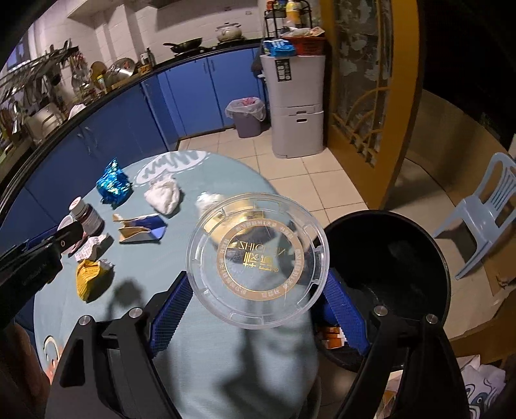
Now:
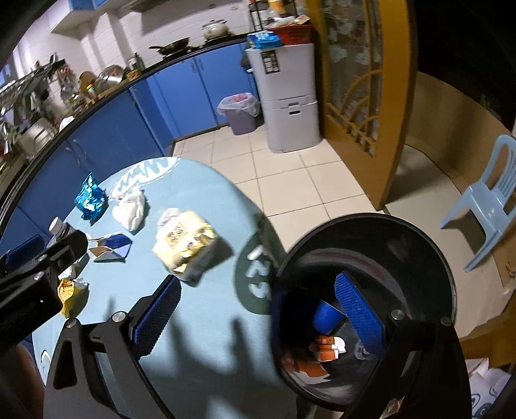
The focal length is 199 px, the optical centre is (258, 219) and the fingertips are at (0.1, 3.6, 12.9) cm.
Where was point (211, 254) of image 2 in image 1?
[259, 234]
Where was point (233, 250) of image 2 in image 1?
[275, 233]
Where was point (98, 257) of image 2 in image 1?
[128, 238]
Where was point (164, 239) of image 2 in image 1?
[214, 219]
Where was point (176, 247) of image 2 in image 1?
[228, 226]
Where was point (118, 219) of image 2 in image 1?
[152, 202]
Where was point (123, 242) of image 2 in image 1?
[156, 224]
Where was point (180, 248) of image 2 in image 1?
[233, 227]
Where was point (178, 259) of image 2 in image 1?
[230, 237]
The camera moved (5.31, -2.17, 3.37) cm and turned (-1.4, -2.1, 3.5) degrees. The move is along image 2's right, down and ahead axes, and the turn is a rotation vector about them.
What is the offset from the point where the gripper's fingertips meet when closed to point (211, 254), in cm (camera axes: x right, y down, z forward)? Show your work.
Same point in image 1: (259, 234)
Lens distortion: small
With the camera's turn undone = (259, 234) rotated by (1.4, 2.1, -3.5) degrees = (267, 229)
Shift in x = 267 - 211 = 56 px
Pixels from centre = 267 - 258 = 9 px
Depth = (focal length * move right - pixels from centre * move ahead) / shift = (199 * 5.31 - 9 * 3.37) / 56 = (1056.69 - 30.33) / 56 = 1026.36 / 56 = 18.3 cm
Right of the camera ~ -4.5 cm
Down from the camera ~ 3.4 cm
Offset = (right, down, depth) - fingertips = (-4.5, 3.4, 18.3) - (0.1, 3.6, 12.9) = (-4.6, -0.2, 5.4) cm
Would the fingertips close on that exact spot? no
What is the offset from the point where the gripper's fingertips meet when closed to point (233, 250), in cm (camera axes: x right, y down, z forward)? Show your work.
Same point in image 1: (275, 233)
Lens distortion: small
With the camera's turn undone = (275, 233) rotated by (1.4, 2.1, -3.5) degrees = (283, 227)
Shift in x = 283 - 233 = 50 px
Pixels from centre = 283 - 258 = 25 px
Depth = (focal length * move right - pixels from centre * move ahead) / shift = (199 * 5.31 - 25 * 3.37) / 50 = (1056.69 - 84.25) / 50 = 972.44 / 50 = 19.4 cm
Right of the camera = (x - centre x) * depth / focal length = (233 - 258) * 19.4 / 199 = -2.4 cm
Down from the camera = (y - centre y) * depth / focal length = (250 - 219) * 19.4 / 199 = 3.0 cm
Offset = (right, down, depth) - fingertips = (-2.4, 3.0, 19.4) - (0.1, 3.6, 12.9) = (-2.5, -0.6, 6.5) cm
Would the fingertips close on that exact spot? no
